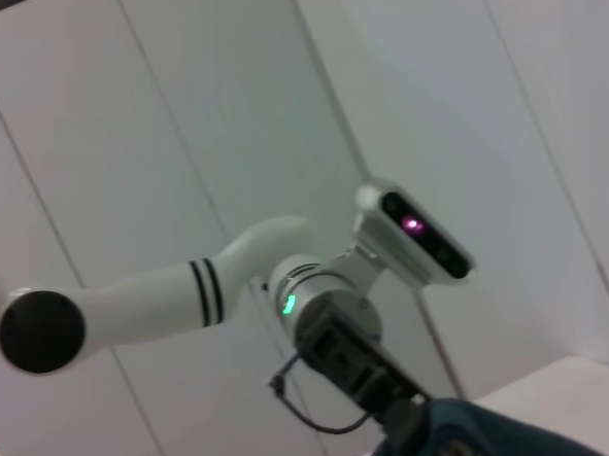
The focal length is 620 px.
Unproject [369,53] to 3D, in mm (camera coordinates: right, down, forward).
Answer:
(110, -296, 1053)

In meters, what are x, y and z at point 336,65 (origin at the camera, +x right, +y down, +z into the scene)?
(0.075, -0.381, 1.459)

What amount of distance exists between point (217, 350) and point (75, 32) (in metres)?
0.87

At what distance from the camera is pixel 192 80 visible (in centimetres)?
156.6

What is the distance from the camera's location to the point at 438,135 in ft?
3.13

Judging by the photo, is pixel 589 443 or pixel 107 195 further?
pixel 107 195

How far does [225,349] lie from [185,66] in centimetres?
72.5

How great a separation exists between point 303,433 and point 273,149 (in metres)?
0.74

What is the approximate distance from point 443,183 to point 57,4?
3.594 feet

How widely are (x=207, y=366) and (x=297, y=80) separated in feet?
2.52

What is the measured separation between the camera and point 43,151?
155.8 centimetres

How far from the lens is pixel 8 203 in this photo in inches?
61.37

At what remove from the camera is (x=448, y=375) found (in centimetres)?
161.3

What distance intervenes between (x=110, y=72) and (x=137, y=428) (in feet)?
2.96

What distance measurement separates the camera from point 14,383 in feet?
5.16

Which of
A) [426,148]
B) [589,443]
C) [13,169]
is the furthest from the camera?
[13,169]

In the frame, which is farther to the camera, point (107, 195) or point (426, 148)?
point (107, 195)

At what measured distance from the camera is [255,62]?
156.7 cm

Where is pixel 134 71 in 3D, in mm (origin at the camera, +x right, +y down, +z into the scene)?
(-422, -390, 1559)

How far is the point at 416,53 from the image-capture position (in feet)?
2.96

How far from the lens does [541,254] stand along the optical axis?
83.2 cm

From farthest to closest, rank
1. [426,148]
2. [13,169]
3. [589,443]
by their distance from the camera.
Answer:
[13,169]
[426,148]
[589,443]

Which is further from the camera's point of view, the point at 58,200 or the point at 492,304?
the point at 58,200
